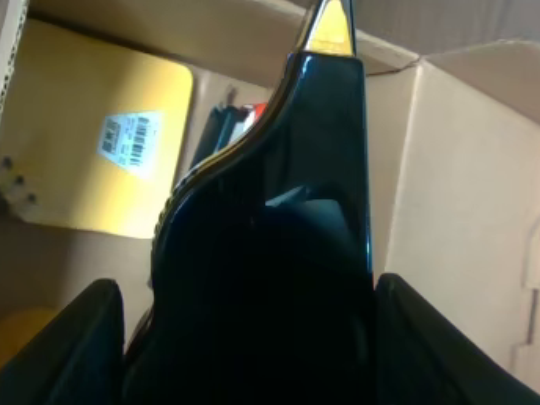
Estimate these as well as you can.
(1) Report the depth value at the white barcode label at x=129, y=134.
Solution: about 0.219 meters
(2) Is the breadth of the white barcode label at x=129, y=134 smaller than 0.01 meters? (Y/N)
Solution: N
